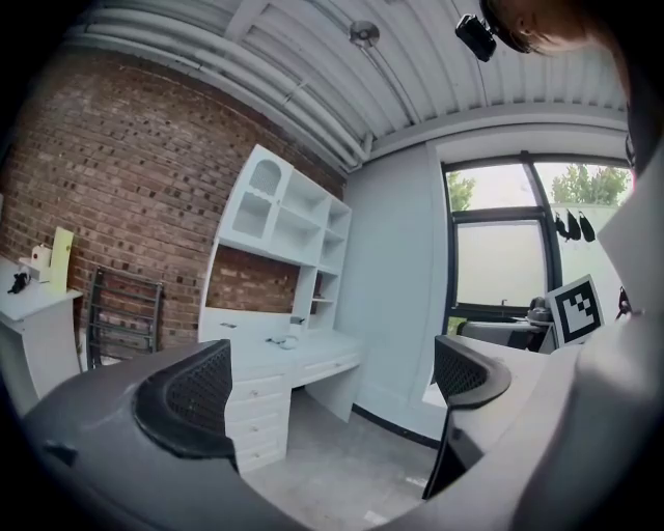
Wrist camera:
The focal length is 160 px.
What's the distance from my viewpoint to point (x=296, y=160)?
54.6 in
Quick one: depth of point (x=442, y=374)?
3.3 in
How much distance lies between point (x=189, y=241) and point (x=383, y=327), point to point?
59.3 in
Compute the depth of point (x=383, y=327) in camera coordinates.
45.0 in
I'm trying to figure out if point (x=238, y=360) or point (x=189, y=241) is closer to the camera. Which?
Point (x=238, y=360)
Range to point (x=305, y=275)?
49.6 in
So how far away from us is point (x=350, y=243) in this picture?
62.1 in
